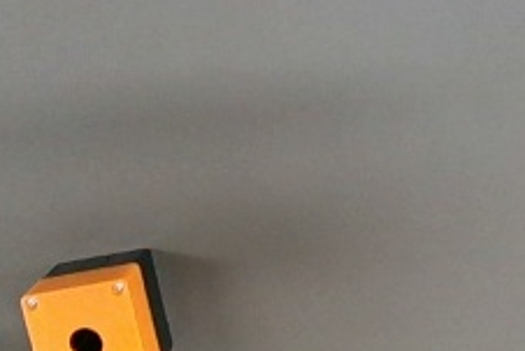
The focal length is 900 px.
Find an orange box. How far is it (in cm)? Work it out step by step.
Location: (96, 319)
Edges: (30, 345), (163, 313)
Size in the image = √((163 - 30)² + (345 - 313)²) = 137 px
Physical size ≈ 8.8 cm
Distance from the camera = focal length · physical size / size in the image = 900 · 8.8 / 137 = 57.8 cm
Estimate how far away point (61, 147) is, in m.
0.626
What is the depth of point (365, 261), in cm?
63.4
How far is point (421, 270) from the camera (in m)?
0.634
